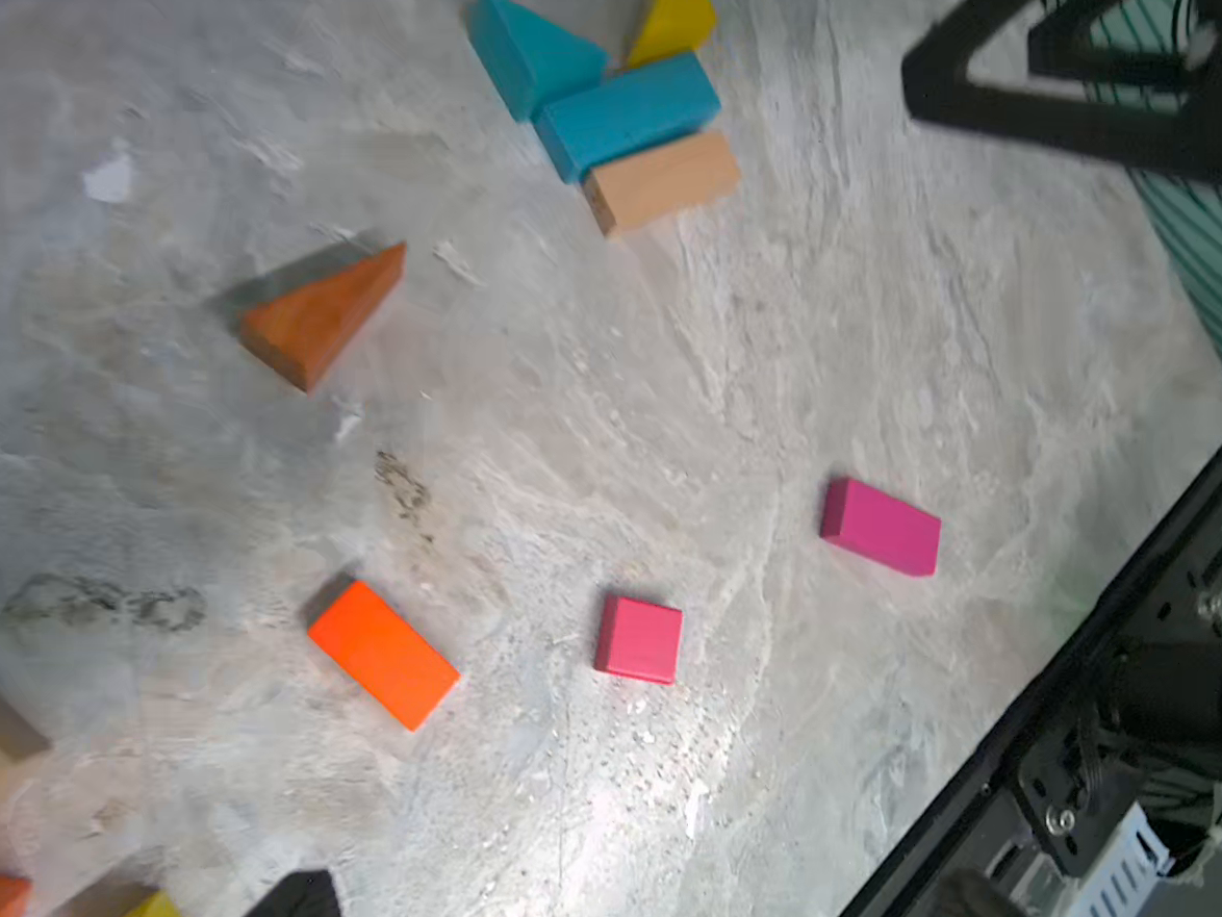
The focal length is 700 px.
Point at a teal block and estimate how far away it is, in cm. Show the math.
Pixel: (539, 61)
Opposite edges: (469, 35), (575, 93)
Span in pixels = √((575 − 469)² + (93 − 35)²) = 121 px
Physical span ≈ 5.0 cm
Depth = focal length × physical span ÷ span in pixels = 700 × 5.0 ÷ 121 = 28.9 cm
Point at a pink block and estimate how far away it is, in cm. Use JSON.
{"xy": [872, 526], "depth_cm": 33.7}
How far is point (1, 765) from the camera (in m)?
0.190
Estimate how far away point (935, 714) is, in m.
0.354
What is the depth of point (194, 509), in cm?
24.2
